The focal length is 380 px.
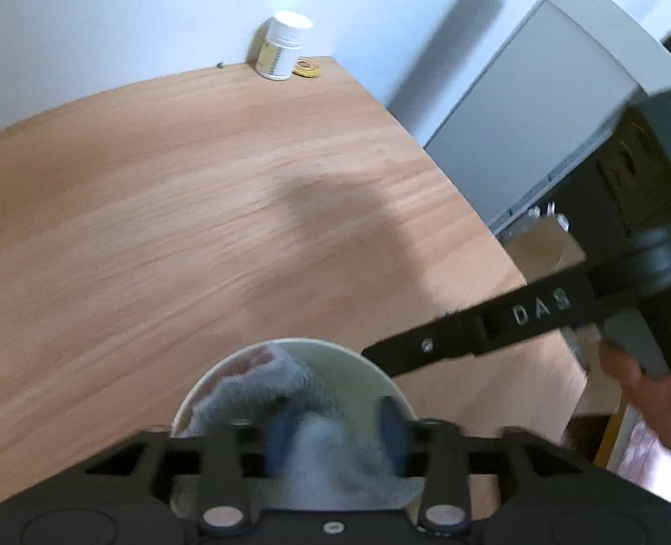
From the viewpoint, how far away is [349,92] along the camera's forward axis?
1.364ft

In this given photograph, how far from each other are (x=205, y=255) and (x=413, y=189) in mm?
218

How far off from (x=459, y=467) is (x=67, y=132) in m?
0.34

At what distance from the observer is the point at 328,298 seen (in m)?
0.27

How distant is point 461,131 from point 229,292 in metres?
0.47

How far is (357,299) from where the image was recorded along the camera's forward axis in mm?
279

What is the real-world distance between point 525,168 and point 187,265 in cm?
47.2

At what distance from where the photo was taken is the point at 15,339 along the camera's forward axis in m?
0.17

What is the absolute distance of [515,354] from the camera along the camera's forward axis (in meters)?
0.32

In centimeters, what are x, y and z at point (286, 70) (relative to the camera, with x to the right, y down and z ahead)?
(-5.1, -21.8, 36.5)

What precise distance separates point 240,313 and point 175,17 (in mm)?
271

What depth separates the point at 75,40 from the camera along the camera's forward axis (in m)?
0.21

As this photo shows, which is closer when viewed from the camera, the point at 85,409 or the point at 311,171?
the point at 85,409

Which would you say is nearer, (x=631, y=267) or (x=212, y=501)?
(x=212, y=501)

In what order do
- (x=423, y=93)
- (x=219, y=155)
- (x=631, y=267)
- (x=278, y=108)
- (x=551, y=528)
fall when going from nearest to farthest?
(x=551, y=528)
(x=631, y=267)
(x=219, y=155)
(x=278, y=108)
(x=423, y=93)

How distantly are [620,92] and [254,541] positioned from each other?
532 mm

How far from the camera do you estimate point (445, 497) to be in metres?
0.06

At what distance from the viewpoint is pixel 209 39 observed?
310mm

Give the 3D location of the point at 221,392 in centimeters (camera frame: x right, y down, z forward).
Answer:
(-4.2, 4.3, 12.9)

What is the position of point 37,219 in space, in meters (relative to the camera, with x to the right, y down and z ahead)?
(-0.208, -0.043, 0.204)

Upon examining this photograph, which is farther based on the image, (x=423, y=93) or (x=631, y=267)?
(x=423, y=93)

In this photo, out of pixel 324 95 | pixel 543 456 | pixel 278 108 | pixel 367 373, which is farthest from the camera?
pixel 324 95

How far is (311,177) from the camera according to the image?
1.052 ft
